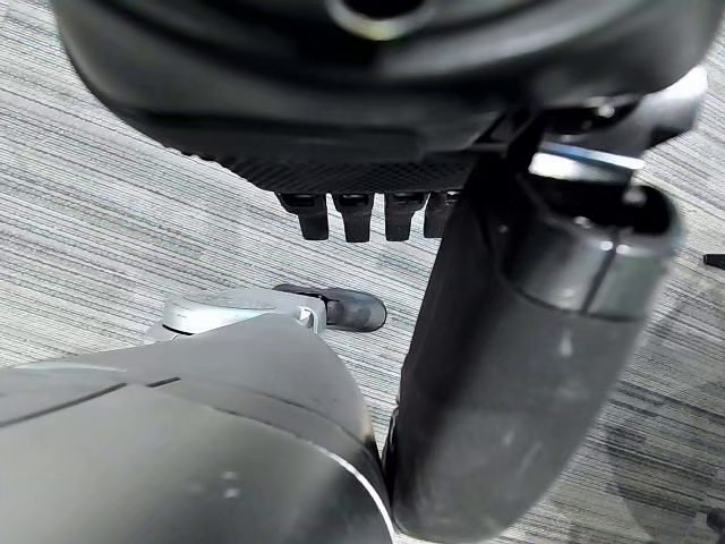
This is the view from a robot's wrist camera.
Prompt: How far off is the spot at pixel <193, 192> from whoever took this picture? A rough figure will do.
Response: 53 cm.

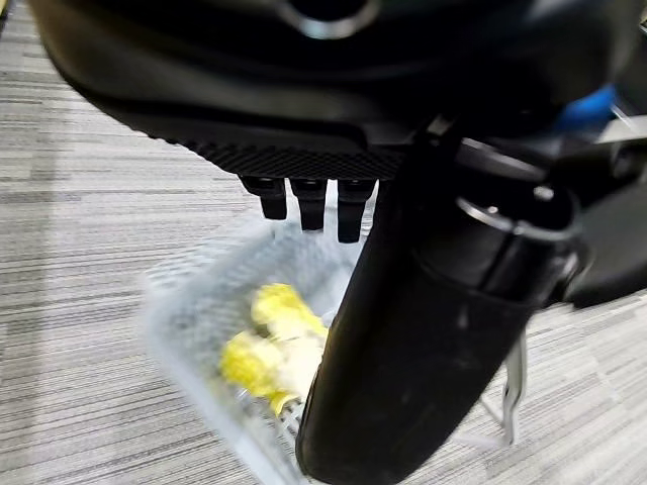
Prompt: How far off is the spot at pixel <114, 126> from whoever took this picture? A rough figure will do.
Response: 87 cm.

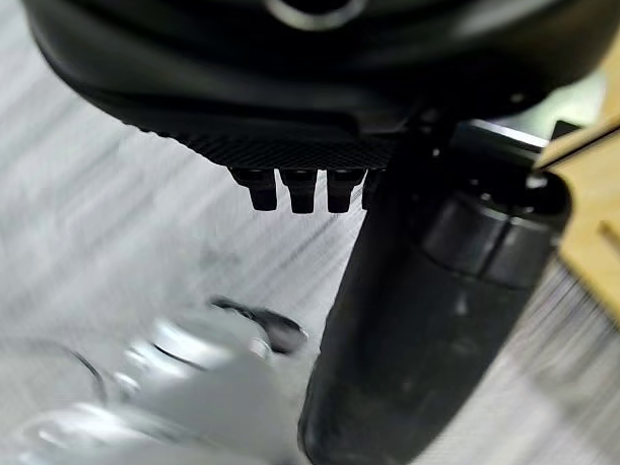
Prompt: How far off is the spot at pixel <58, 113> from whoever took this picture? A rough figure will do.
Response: 67 cm.

